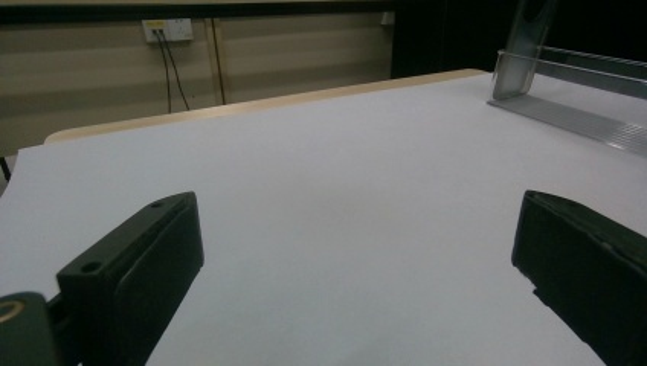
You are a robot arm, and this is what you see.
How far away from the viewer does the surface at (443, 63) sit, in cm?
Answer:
151.4cm
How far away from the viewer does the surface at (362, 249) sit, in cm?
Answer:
22.8cm
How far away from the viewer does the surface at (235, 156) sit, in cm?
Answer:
33.3cm
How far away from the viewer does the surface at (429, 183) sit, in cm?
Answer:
29.8cm
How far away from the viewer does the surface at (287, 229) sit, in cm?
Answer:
24.4cm
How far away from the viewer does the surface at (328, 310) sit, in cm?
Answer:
18.7cm
